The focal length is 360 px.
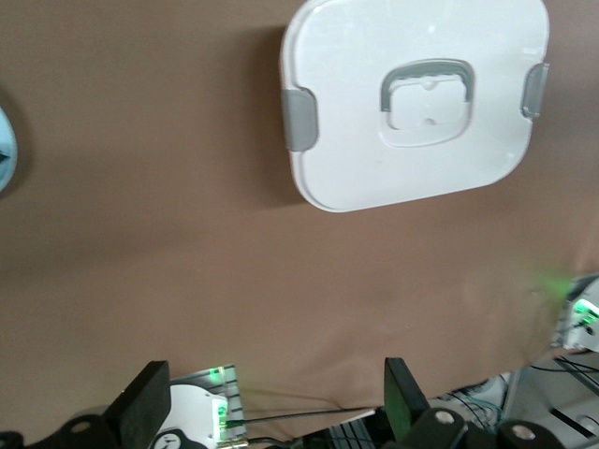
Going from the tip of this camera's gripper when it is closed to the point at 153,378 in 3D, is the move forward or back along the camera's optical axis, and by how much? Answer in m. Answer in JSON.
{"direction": "back", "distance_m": 0.030}

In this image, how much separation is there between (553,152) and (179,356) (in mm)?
814

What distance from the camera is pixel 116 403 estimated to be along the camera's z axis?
0.116 meters

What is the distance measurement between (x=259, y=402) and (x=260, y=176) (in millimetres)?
480

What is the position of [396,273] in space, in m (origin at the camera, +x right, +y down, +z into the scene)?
(0.185, 0.089, 0.714)

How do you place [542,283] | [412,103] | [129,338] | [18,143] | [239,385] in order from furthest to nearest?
[542,283] → [239,385] → [129,338] → [18,143] → [412,103]

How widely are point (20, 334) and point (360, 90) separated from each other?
0.606m

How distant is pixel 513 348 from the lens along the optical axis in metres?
0.927

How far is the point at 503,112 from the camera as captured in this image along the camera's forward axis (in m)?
0.456

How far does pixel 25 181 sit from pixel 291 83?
1.233 feet

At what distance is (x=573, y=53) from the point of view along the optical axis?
0.633 metres

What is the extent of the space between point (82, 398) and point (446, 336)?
2.447 feet

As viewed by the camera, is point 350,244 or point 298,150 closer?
point 298,150

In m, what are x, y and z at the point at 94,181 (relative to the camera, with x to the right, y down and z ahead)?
(-0.285, -0.066, 0.495)

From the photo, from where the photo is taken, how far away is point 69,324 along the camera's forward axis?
0.564 m

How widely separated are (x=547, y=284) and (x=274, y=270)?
2.233 feet

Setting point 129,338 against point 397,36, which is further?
point 129,338

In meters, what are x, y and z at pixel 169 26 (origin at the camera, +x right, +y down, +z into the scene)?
(-0.166, -0.253, 0.451)

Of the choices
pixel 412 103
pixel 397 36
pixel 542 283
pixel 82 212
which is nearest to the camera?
pixel 397 36

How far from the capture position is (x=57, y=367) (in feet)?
1.926

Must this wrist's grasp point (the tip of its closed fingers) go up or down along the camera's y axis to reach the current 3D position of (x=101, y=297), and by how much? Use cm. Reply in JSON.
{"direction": "down", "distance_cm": 4.6}

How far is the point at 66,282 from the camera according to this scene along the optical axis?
0.538m

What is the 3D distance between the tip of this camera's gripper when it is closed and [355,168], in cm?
30.8

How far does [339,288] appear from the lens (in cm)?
68.8

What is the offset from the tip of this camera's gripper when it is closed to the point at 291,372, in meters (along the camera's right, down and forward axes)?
(-0.012, 0.232, 0.574)

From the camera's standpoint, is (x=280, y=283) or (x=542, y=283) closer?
(x=280, y=283)

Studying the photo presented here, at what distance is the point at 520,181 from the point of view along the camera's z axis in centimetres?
71.3
